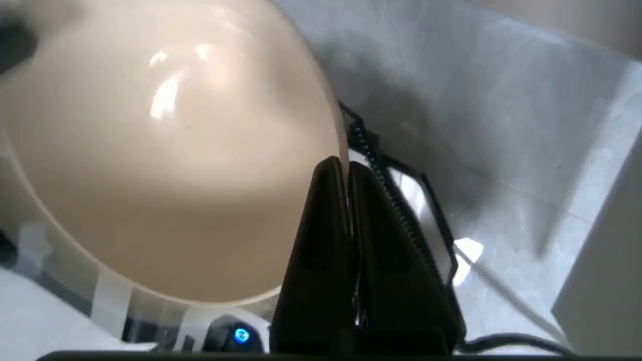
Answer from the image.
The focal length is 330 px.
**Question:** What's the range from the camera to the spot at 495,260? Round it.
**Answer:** Roughly 71 cm from the viewpoint.

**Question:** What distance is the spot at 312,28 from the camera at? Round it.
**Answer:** Looks like 68 cm.

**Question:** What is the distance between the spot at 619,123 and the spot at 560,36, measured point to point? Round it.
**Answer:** Estimated: 19 cm.

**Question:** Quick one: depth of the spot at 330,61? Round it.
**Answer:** It's about 69 cm away.

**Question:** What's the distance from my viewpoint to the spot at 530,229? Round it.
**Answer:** It's roughly 67 cm from the lens.

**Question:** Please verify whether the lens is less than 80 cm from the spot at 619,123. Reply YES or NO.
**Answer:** YES.

